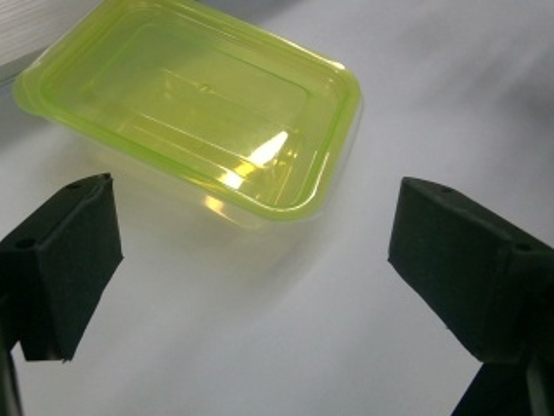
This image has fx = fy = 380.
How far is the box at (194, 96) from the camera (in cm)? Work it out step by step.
True size ≈ 15.2 cm
Endpoints: (61, 39), (338, 157)
Size in the image = √((338 − 61)² + (157 − 39)²) = 301 px
Depth = focal length × true size / size in the image = 380 × 15.2 / 301 = 19.2 cm
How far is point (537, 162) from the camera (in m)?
0.268
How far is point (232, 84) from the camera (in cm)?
19.8
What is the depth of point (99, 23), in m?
0.201
